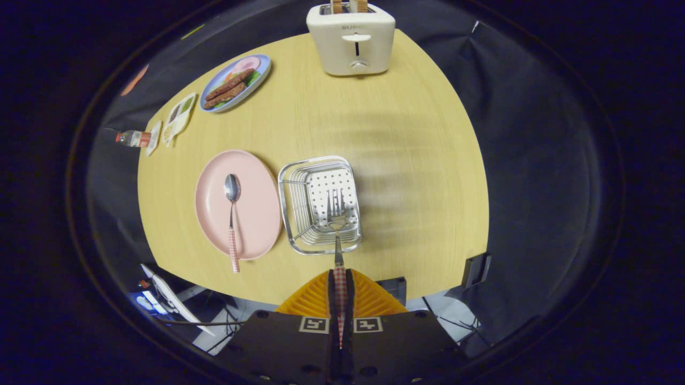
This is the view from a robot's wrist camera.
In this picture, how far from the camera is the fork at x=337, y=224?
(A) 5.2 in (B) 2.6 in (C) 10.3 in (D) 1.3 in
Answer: C
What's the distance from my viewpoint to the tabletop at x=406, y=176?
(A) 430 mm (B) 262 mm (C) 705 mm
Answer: B
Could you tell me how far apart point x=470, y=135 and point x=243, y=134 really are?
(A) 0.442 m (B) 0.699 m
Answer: A
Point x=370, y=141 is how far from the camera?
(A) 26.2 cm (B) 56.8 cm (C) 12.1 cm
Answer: A
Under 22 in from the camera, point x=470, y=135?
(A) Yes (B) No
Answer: A
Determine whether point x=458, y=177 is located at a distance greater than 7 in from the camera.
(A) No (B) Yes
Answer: B
